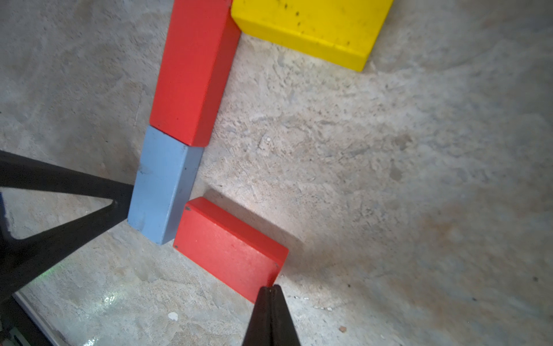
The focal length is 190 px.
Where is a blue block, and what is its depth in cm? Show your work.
Position in the image: (170, 160)
Edges: (146, 237), (175, 139)
Apparent size = sqrt((175 - 146)**2 + (237 - 139)**2) = 102 px
True size ~ 6.0 cm
Depth = focal length * true size / apparent size = 190 * 6.0 / 102 = 11.2 cm
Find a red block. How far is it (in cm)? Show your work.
Position in the image: (242, 257)
Edges: (180, 221), (275, 279)
Apparent size = sqrt((275 - 180)**2 + (279 - 221)**2) = 111 px
True size ~ 5.8 cm
Depth = focal length * true size / apparent size = 190 * 5.8 / 111 = 9.9 cm
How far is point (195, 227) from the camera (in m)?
0.105
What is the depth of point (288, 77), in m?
0.095
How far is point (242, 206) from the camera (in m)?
0.115
